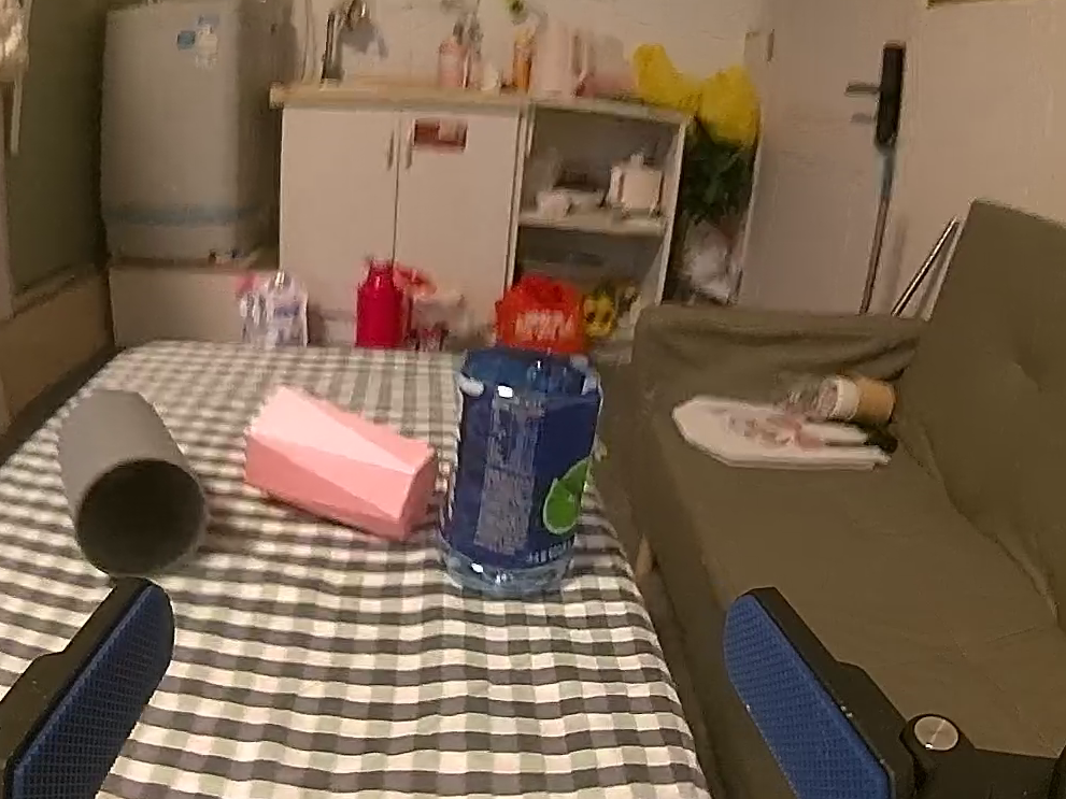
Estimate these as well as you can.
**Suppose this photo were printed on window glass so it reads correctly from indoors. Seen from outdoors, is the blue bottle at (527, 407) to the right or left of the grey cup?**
left

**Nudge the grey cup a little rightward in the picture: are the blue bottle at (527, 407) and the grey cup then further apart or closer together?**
closer together

